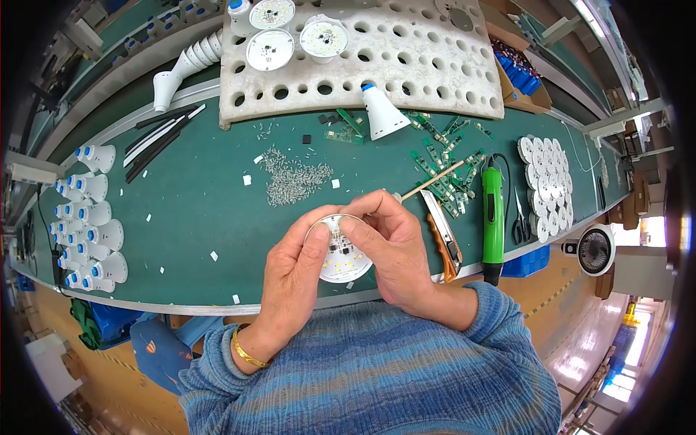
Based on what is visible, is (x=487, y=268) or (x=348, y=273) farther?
(x=487, y=268)

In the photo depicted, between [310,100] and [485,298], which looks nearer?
[485,298]

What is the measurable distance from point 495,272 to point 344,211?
13.22 inches

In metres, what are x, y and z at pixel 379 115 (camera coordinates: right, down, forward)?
(0.052, -0.149, 0.299)

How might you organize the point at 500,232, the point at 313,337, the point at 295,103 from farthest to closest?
1. the point at 500,232
2. the point at 295,103
3. the point at 313,337

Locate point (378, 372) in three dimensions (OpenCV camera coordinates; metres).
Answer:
(0.032, 0.143, 0.167)

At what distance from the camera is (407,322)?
0.729 ft

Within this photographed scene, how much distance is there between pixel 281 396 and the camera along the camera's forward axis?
0.474 ft

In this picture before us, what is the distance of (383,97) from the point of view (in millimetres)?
298

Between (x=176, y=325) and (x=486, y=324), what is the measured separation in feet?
5.266

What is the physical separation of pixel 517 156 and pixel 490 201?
206 millimetres

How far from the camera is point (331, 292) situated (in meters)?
0.333

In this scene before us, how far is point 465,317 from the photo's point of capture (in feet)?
0.738

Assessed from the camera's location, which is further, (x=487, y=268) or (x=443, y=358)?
(x=487, y=268)

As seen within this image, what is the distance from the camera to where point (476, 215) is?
0.374 metres

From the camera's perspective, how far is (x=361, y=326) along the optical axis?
0.243 meters

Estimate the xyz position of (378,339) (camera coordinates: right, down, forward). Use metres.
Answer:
(0.037, 0.131, 0.211)

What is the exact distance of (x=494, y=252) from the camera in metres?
0.345

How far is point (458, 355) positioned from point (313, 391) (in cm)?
14.4

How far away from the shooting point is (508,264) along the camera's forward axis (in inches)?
31.51

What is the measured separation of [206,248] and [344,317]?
243mm

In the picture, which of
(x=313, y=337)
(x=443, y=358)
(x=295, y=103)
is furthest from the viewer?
(x=295, y=103)

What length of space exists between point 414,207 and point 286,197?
208mm
